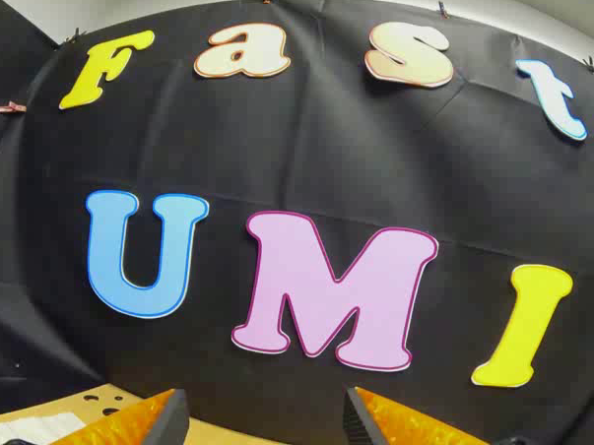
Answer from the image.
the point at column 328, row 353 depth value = 57.7 centimetres
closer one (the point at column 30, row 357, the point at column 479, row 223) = the point at column 479, row 223
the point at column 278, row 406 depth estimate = 60.0 centimetres
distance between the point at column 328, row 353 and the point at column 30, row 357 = 93.7 centimetres
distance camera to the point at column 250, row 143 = 63.4 centimetres
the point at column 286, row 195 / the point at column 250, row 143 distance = 14.9 centimetres
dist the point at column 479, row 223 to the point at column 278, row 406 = 60.9 centimetres
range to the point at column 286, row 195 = 61.1 centimetres
